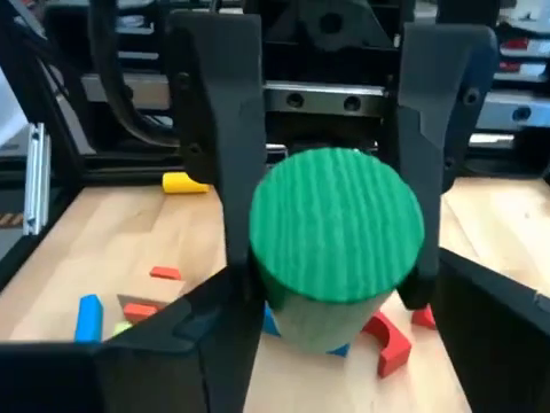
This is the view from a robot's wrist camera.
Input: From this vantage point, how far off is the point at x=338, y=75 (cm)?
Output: 13.3
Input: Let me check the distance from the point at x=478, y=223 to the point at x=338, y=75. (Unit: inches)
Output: 16.8
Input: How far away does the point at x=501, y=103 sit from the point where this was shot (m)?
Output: 0.127
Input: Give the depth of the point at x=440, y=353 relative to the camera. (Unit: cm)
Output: 33.7
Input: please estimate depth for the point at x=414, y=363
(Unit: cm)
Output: 33.3
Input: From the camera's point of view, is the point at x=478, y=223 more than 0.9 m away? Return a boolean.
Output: false
